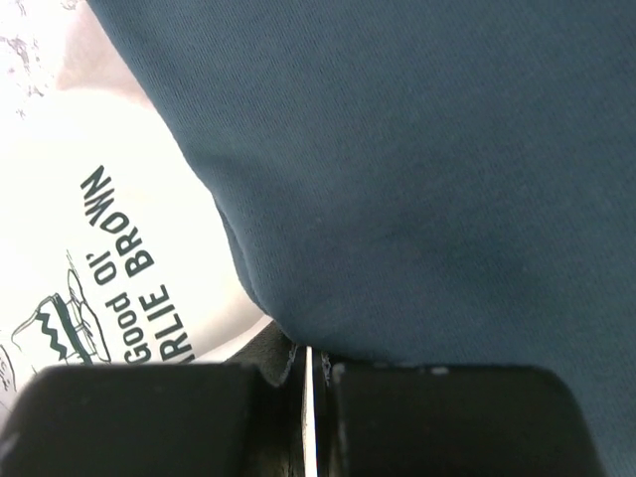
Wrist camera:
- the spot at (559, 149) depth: 7.2 centimetres
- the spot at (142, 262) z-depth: 28.5 centimetres
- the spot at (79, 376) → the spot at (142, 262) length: 27.4 centimetres
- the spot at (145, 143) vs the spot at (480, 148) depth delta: 19.2 centimetres
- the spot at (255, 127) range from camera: 9.0 centimetres
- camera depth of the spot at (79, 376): 3.3 centimetres
